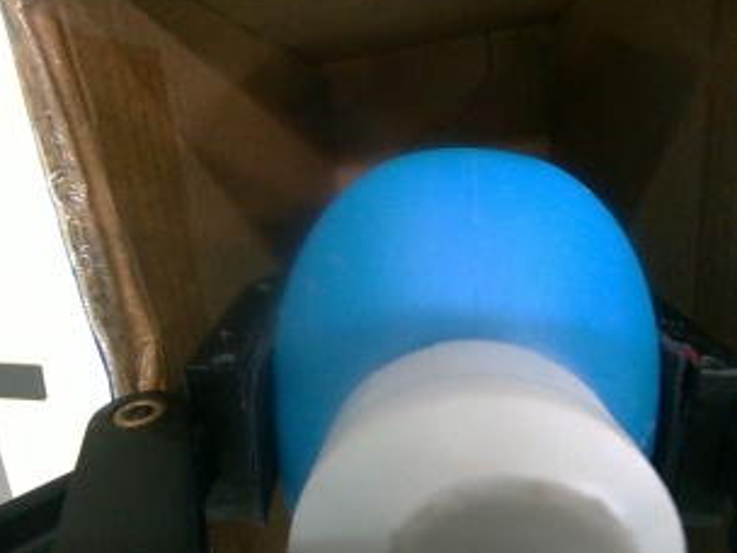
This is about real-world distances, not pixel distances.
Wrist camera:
point-to-point distance the point at (241,318)–the point at (13,394): 30.2 cm.
the point at (151,454) camera range: 6.1 cm.
the point at (13,394) depth (from camera): 31.2 cm.
more distant: the point at (670,124) or the point at (44,52): The point at (670,124).
depth of the point at (733,318): 6.9 cm.
the point at (117,326) camera distance: 8.1 cm.
distance camera to the point at (241,318): 8.3 cm.
line length the point at (733,318) to the point at (151,454): 7.6 cm.
